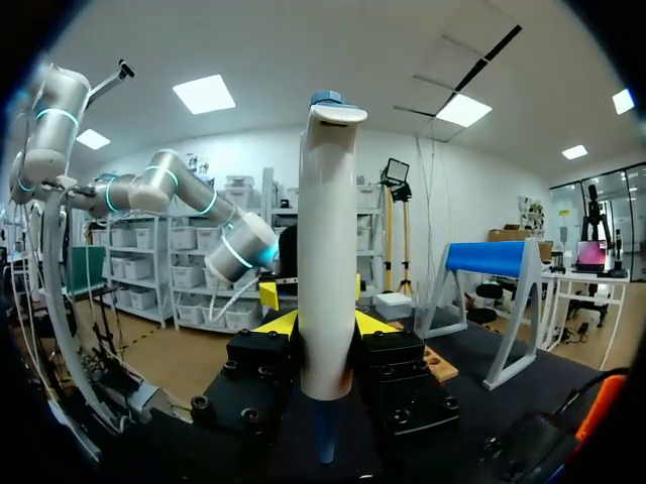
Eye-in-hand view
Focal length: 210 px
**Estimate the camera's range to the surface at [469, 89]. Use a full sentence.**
The z-distance from the camera to the surface at [469, 89] is 1493 mm.

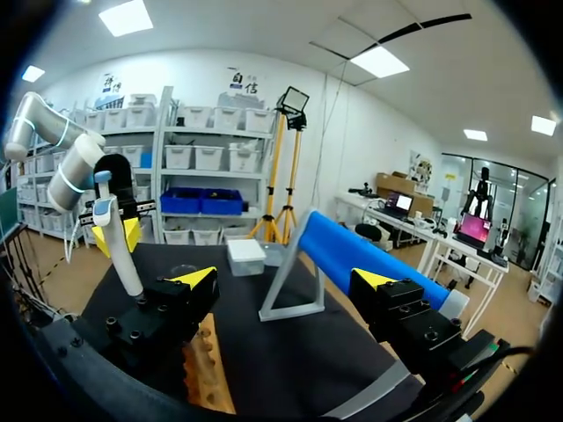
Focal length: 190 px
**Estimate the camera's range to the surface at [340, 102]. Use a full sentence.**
The z-distance from the camera to the surface at [340, 102] is 2499 mm.

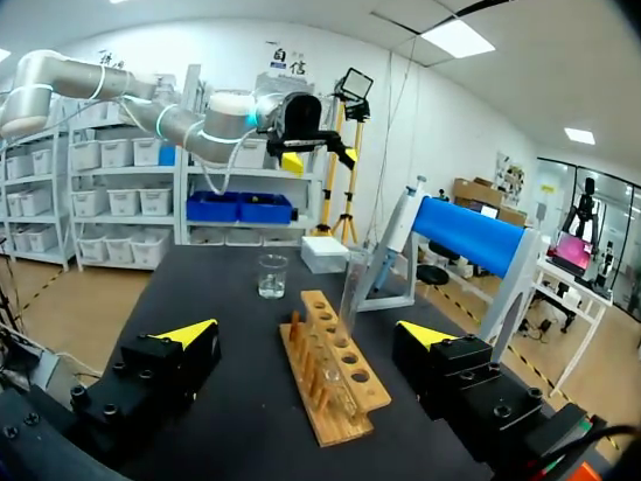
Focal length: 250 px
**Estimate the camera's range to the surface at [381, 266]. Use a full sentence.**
The z-distance from the camera to the surface at [381, 266] is 498 mm.

